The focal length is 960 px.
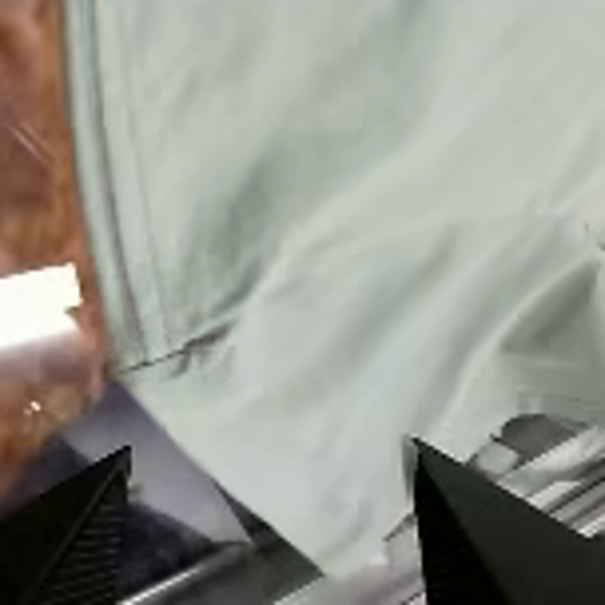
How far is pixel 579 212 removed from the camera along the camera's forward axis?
1.173 feet

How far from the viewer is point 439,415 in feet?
1.229

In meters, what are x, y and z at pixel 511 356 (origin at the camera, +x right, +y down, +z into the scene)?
(0.086, 0.022, 0.399)

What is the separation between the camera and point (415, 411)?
36.6cm

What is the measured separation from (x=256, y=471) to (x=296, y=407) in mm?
27

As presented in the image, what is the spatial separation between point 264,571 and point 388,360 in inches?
4.19

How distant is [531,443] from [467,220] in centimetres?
21.0

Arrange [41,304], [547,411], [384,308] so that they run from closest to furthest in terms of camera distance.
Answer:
[41,304], [384,308], [547,411]

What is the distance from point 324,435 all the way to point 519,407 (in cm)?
13.1

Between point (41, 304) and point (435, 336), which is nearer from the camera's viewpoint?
point (41, 304)

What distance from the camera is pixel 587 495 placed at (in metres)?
0.600

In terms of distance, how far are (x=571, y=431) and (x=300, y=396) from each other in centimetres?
24.8

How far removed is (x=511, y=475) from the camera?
0.491 meters

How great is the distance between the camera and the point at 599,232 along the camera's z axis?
0.379 m

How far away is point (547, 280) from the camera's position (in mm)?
365

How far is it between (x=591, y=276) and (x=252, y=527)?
165 millimetres

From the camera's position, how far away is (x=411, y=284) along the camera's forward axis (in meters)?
0.308

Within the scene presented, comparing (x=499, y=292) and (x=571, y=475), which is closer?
(x=499, y=292)

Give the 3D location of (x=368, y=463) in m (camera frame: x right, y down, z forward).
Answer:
(0.025, 0.062, 0.368)

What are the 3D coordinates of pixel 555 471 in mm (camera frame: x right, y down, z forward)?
(140, 94, 533)

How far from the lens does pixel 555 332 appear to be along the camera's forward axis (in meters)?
0.398

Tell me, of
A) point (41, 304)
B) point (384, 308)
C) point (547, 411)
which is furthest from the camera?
point (547, 411)
